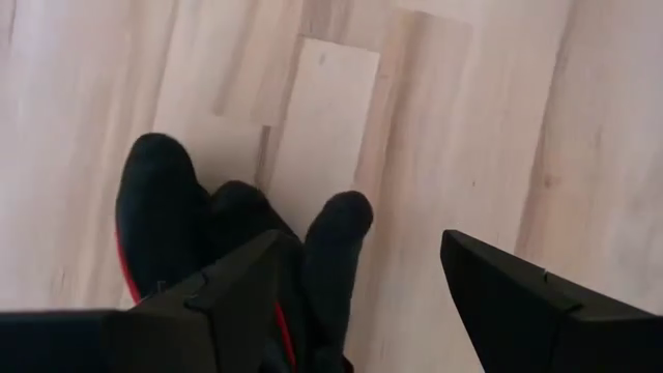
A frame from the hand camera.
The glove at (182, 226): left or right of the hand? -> left
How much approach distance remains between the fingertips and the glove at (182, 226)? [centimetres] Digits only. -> 1.9
